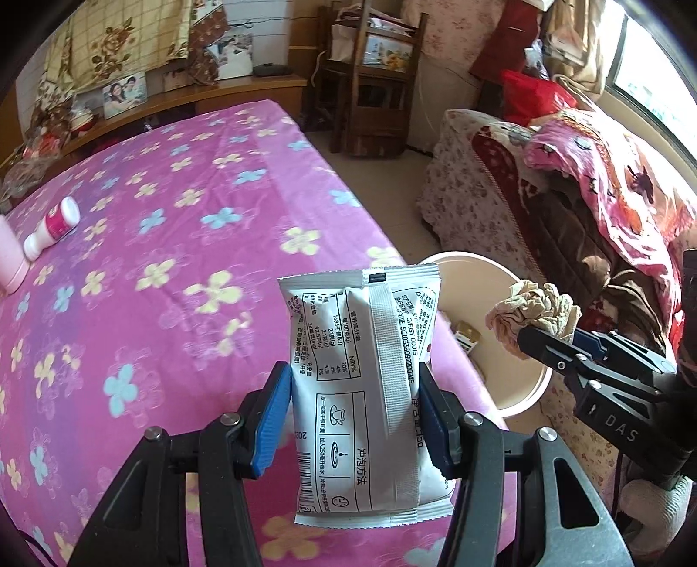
Q: Distance, the white packet near (x=366, y=384) to the spot at (x=330, y=438)? Write numbers in words.
A: Three centimetres.
Q: Depth reading at the white packet near (x=366, y=384)? Write numbers in words.
A: Ten centimetres.
Q: What distance separates the spot at (x=540, y=339) from the camera? Write numbers in words.
A: Thirteen centimetres.
Q: What's the distance to the spot at (x=522, y=338) from the camera position? Write numbers in words.
A: Fourteen centimetres.
Q: Distance of the spot at (x=339, y=210) relative to the spot at (x=333, y=298)? Write numbers in words.
A: Nineteen centimetres.
Q: Which one's further back, the spot at (x=339, y=210) or the spot at (x=333, y=298)?
A: The spot at (x=339, y=210).
Q: Say which is more distant from the camera: the spot at (x=250, y=230) or the spot at (x=330, y=438).
A: The spot at (x=250, y=230).
